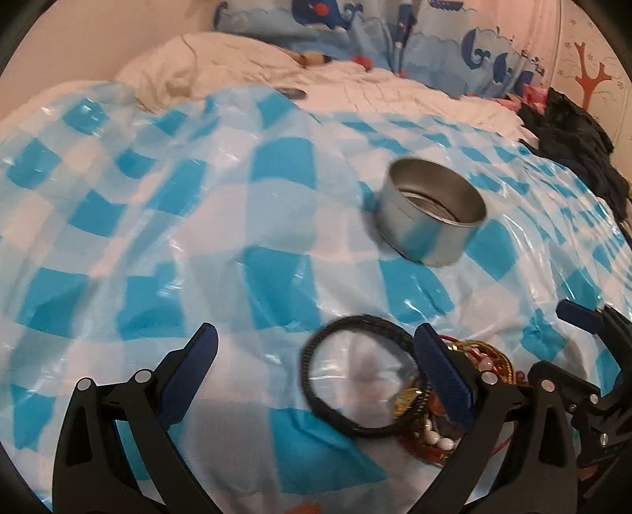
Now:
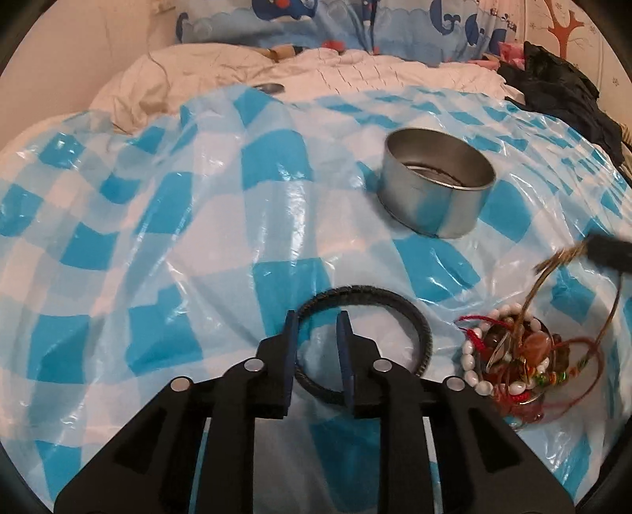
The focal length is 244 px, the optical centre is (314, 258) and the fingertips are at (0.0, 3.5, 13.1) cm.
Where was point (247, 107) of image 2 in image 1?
[269, 110]
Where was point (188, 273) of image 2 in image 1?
[187, 253]
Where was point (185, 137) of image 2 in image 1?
[206, 127]
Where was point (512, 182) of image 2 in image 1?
[504, 223]
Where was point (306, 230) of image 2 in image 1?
[300, 235]
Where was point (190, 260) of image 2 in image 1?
[190, 241]
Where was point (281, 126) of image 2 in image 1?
[297, 133]
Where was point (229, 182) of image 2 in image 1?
[239, 178]
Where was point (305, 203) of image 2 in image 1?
[304, 210]
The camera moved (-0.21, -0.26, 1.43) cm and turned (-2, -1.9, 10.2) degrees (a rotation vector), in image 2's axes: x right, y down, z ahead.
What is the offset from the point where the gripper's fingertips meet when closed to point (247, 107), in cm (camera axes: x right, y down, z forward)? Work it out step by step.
In image 1: (269, 110)
Lens distortion: too large to triangulate
Depth by eye ≈ 22.9 cm
Right of the camera ≈ -7.4 cm
Down from the camera ≈ -16.9 cm
Offset = (right, down, depth) - fingertips = (-7.4, -16.9, 22.9) - (0.0, 3.5, 13.1) = (-7.4, -20.4, 9.8) cm
Between the fingers? no
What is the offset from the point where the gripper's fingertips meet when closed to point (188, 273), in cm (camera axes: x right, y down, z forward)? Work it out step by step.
In image 1: (187, 253)
Lens distortion: too large to triangulate
Depth by eye ≈ 13.8 cm
Right of the camera ≈ -7.8 cm
Down from the camera ≈ 0.9 cm
Offset = (right, down, depth) - fingertips = (-7.8, 0.9, 13.8) - (0.0, 3.5, 13.1) = (-7.8, -2.6, 0.7) cm
Between the fingers? no
